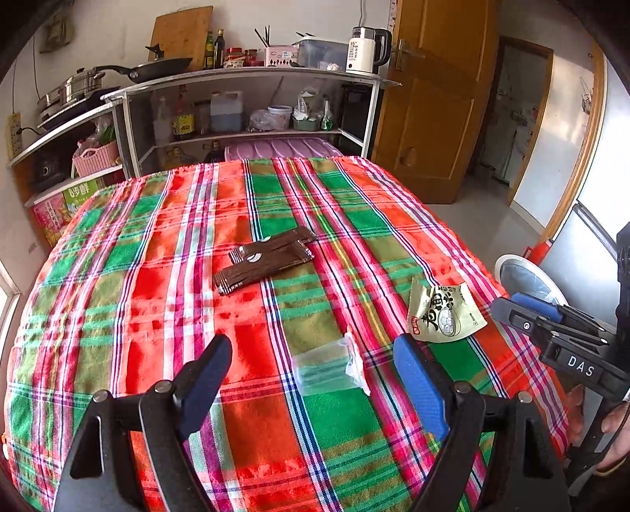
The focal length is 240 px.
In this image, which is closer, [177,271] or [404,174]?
[177,271]

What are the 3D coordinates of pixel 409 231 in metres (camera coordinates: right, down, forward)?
(0.120, -0.032, 0.293)

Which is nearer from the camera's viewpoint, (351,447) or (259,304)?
(351,447)

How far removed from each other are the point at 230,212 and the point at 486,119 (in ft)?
10.652

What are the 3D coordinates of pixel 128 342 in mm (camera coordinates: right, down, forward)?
(-148, 66, 141)

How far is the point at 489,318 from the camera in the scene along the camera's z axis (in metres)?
0.198

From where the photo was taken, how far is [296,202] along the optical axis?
1.034 ft

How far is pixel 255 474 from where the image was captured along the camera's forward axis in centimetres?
9.4

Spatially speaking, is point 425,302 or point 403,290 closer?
point 425,302

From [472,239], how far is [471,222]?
9.95 inches

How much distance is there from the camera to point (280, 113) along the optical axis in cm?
104.8

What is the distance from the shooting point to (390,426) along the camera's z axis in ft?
0.406

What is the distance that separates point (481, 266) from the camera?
0.258 m

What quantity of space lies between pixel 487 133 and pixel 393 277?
10.738ft

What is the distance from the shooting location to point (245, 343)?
0.526 ft

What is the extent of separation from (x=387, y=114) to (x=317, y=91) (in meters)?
0.363

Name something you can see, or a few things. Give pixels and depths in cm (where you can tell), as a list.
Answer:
- red-green plaid tablecloth [164,236]: 23.9 cm
- clear plastic wrapper [331,366]

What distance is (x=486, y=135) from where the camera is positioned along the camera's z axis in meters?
2.216
